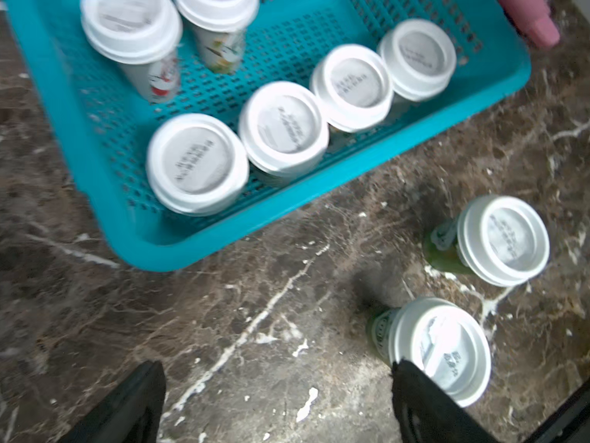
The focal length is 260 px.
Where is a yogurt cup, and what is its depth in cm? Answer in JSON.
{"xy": [197, 161], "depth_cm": 19.4}
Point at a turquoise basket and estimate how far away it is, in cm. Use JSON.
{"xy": [105, 121], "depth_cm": 18.8}
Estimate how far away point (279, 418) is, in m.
0.230
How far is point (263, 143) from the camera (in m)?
0.193
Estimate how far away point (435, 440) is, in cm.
7.1
